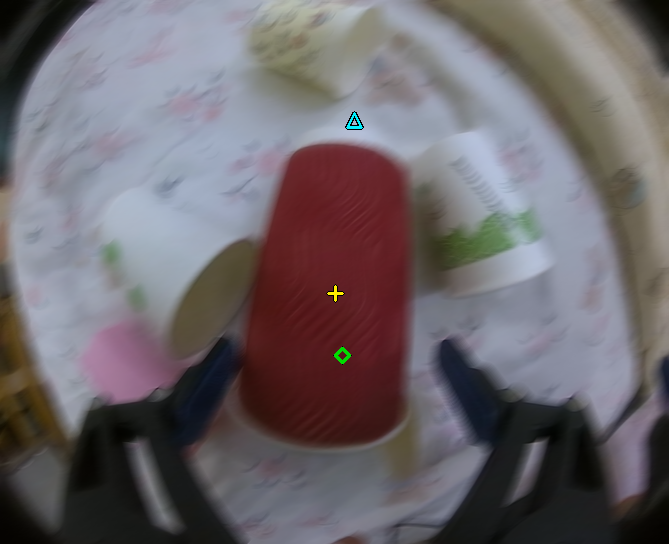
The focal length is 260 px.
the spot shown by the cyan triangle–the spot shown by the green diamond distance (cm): 14.5
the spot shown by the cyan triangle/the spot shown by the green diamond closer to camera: spot shown by the green diamond
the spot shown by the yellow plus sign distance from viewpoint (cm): 8.6
